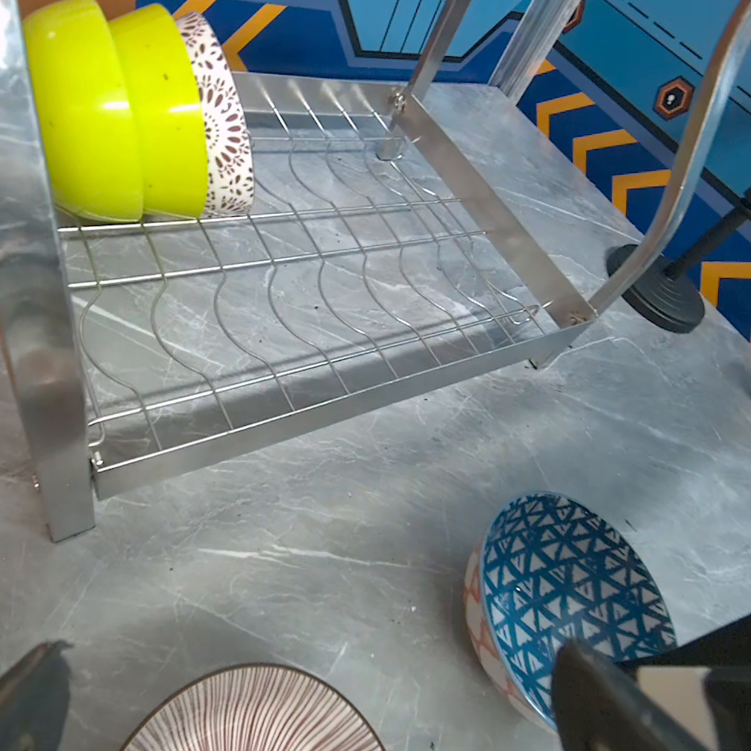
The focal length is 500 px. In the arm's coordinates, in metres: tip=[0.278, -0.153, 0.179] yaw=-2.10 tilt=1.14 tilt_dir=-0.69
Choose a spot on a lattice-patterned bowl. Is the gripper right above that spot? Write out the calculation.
Lattice-patterned bowl: pixel (555, 580)
Spot straight below the gripper: (209, 727)
Offset right in the picture ≈ 0.196 m
Offset up in the picture ≈ 0.072 m
Picture right, in the arm's axes = (cos(yaw), sin(yaw)) = (cos(-2.10), sin(-2.10)) = (-0.505, -0.863)
Picture up, in the arm's axes = (-sin(yaw), cos(yaw)) = (0.863, -0.505)
Move = offset right * picture right + offset up * picture up = 0.196 * (-0.505, -0.863) + 0.072 * (0.863, -0.505) = (-0.037, -0.206) m
Target = tip + move = (0.278, -0.153) + (-0.037, -0.206) = (0.241, -0.359) m
Length of the move = sqrt((-0.037)^2 + (-0.206)^2) = 0.209 m
Lined up (within 0.02 m)? 0.209 >= 0.02, so no
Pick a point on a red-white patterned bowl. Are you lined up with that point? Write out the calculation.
Red-white patterned bowl: pixel (227, 133)
Spot straight below the gripper: (209, 727)
Offset right in the picture ≈ -0.032 m (as if seen from straight overhead; perspective puts the point's pixel right of the landing spot)
Offset up in the picture ≈ 0.263 m
Picture right, in the arm's axes = (cos(yaw), sin(yaw)) = (cos(-2.10), sin(-2.10)) = (-0.505, -0.863)
Picture up, in the arm's axes = (-sin(yaw), cos(yaw)) = (0.863, -0.505)
Move = offset right * picture right + offset up * picture up = -0.032 * (-0.505, -0.863) + 0.263 * (0.863, -0.505) = (0.243, -0.105) m
Target = tip + move = (0.278, -0.153) + (0.243, -0.105) = (0.521, -0.258) m
Length of the move = sqrt(0.243^2 + (-0.105)^2) = 0.265 m
Lined up (within 0.02 m)? 0.265 >= 0.02, so no
